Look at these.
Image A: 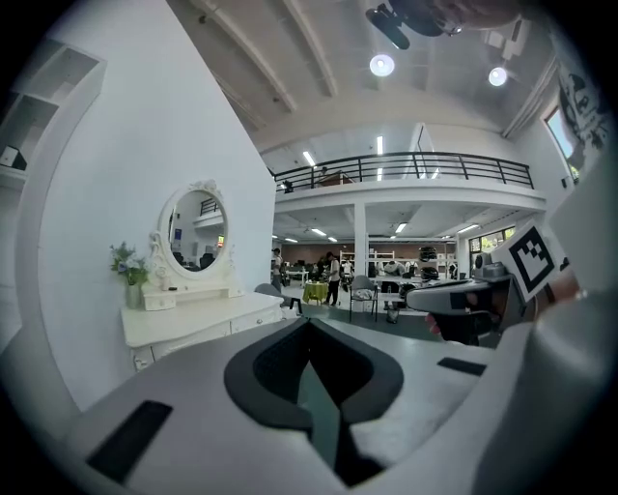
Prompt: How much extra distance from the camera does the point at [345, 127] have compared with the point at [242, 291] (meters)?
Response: Roughly 2.16m farther from the camera.

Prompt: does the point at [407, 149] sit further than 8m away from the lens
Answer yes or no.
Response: No.

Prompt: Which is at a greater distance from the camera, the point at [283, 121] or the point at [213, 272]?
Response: That would be the point at [283, 121].

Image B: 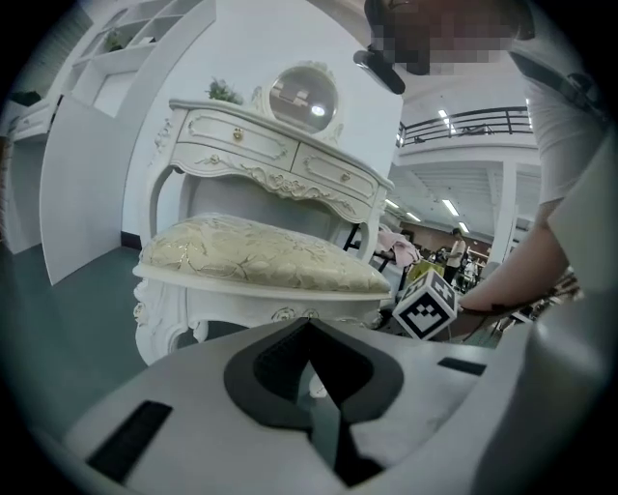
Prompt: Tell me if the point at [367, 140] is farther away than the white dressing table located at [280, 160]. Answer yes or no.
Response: Yes.

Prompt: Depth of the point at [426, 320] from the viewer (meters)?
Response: 0.16m.

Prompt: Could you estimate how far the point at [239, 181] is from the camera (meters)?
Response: The depth is 0.72m.

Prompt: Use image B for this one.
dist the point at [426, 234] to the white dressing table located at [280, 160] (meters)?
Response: Roughly 6.94m.

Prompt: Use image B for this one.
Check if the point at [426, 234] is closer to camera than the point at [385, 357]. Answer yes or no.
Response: No.

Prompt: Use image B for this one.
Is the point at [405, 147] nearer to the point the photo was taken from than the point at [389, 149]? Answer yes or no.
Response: No.

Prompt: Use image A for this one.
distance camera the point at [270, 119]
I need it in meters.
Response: 3.72m, roughly.

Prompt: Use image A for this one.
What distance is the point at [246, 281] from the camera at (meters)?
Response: The depth is 1.29m.

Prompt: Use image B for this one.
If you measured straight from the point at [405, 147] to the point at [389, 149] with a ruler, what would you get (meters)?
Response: Roughly 2.40m.

